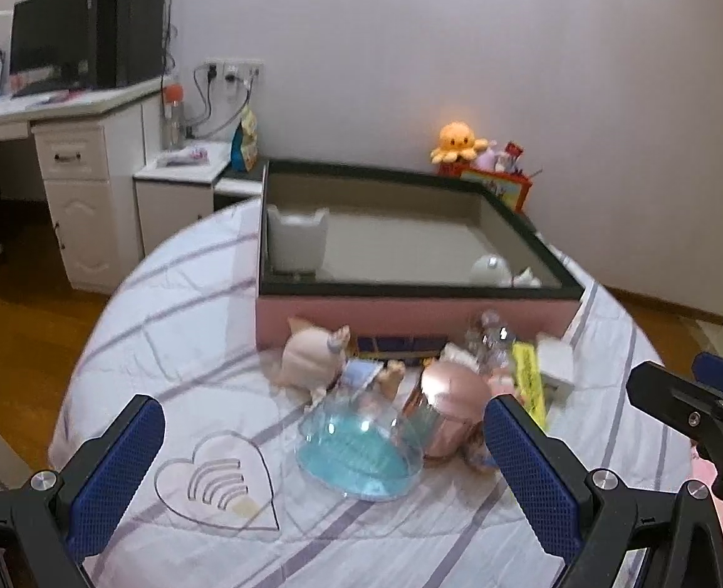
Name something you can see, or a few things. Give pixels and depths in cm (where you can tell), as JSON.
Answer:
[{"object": "rose-gold lid", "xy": [452, 414], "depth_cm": 19.4}, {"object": "desk", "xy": [36, 125], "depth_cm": 80.1}, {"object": "white cup", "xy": [297, 246], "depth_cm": 31.8}, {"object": "blue clear dome", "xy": [361, 448]}]

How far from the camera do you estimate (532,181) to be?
1.535 meters

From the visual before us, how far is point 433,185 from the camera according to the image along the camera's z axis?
475 mm

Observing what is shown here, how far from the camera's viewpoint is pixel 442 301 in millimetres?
278

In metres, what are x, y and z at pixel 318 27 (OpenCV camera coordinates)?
(-0.132, -0.974, 1.169)

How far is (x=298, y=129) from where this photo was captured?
140.9 cm

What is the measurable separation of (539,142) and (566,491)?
1.683m

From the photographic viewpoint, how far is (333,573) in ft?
0.505

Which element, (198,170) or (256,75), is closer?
(198,170)

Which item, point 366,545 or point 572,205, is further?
point 572,205

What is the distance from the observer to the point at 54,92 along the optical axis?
97.0 cm

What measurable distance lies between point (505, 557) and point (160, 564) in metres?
0.183

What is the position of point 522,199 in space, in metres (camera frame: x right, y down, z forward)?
(0.620, -0.355, 1.356)

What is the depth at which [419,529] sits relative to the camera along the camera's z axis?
18.1cm

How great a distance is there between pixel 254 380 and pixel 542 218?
1.719 m

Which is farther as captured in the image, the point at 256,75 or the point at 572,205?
the point at 572,205

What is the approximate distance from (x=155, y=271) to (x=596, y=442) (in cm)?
39.8

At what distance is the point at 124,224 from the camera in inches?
44.23
